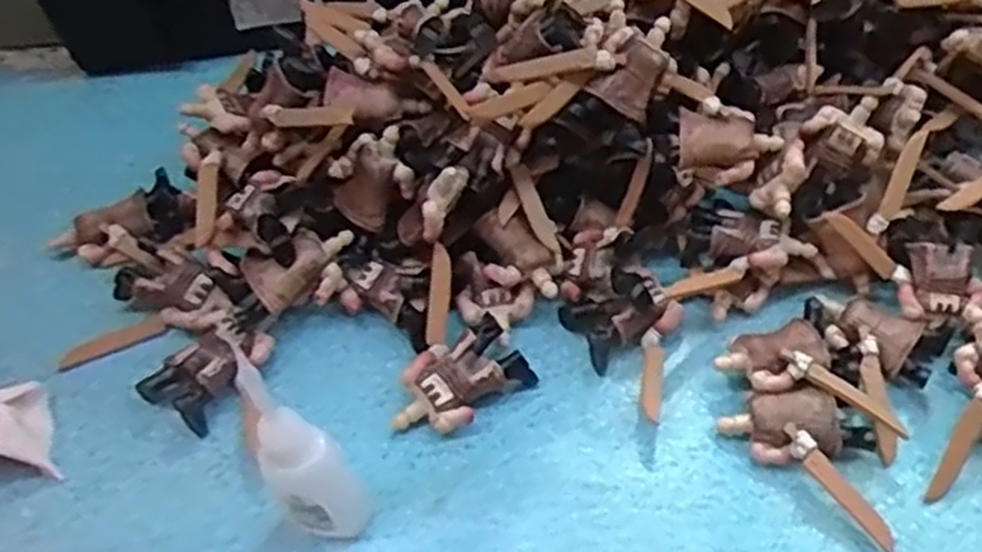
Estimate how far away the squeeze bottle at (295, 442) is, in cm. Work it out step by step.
Endpoints: (232, 346), (353, 539)
Actual size ≈ 8.1 cm
Size in pixels = sqrt((353 - 232)^2 + (539 - 346)^2) = 228 px
Focal length ≈ 840 px
Depth = focal length * actual size / size in pixels = 840 * 8.1 / 228 = 29.8 cm
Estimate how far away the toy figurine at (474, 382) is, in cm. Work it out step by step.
Endpoints: (391, 428), (524, 354)
Actual size ≈ 6.5 cm
Size in pixels = sqrt((524 - 391)^2 + (428 - 354)^2) = 152 px
Depth = focal length * actual size / size in pixels = 840 * 6.5 / 152 = 35.9 cm
